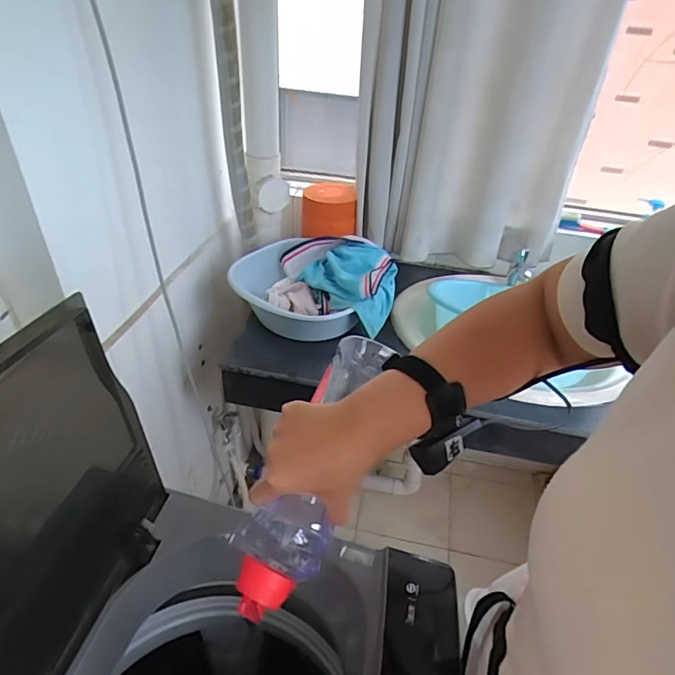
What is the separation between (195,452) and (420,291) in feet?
2.191

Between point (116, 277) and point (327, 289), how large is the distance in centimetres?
39.3

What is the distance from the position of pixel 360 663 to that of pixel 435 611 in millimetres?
102

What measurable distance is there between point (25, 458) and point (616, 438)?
2.411ft

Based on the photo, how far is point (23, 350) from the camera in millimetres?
397

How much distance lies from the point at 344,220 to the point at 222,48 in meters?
0.429

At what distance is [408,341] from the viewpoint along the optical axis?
1.046m

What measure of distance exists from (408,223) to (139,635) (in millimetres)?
917

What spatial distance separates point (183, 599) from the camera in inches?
24.16

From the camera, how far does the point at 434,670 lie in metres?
0.501

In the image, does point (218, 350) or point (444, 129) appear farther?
point (218, 350)

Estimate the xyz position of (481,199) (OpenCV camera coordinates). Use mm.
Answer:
(335, -321, 1121)

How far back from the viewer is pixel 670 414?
0.246 meters

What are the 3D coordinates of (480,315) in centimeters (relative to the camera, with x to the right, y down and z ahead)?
(13.5, -2.1, 45.4)

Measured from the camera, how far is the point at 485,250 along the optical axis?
4.130 feet

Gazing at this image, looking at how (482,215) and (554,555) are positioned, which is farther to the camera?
(482,215)

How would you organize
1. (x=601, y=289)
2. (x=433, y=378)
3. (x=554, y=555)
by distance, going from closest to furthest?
(x=554, y=555), (x=601, y=289), (x=433, y=378)

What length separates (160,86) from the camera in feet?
3.270

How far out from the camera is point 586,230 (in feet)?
3.820

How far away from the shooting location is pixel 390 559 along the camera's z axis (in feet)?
1.941

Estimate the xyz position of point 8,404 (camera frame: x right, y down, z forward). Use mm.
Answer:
(-457, 93, 670)

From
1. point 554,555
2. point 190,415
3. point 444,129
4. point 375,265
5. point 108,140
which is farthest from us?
point 190,415

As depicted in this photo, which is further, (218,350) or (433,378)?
(218,350)
